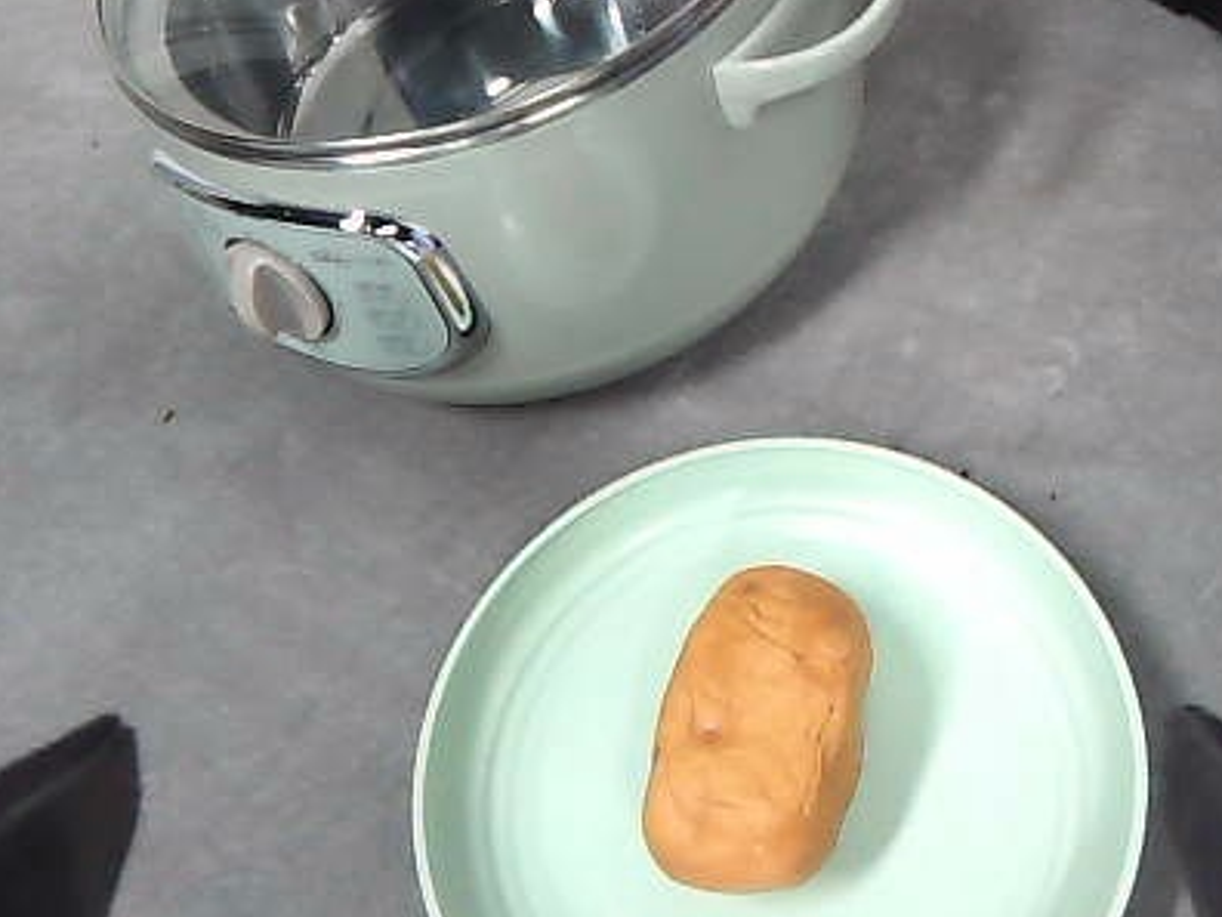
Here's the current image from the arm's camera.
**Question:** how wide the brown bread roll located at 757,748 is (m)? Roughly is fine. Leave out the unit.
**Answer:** 0.05

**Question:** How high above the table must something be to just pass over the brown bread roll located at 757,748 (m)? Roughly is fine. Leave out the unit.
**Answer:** 0.05

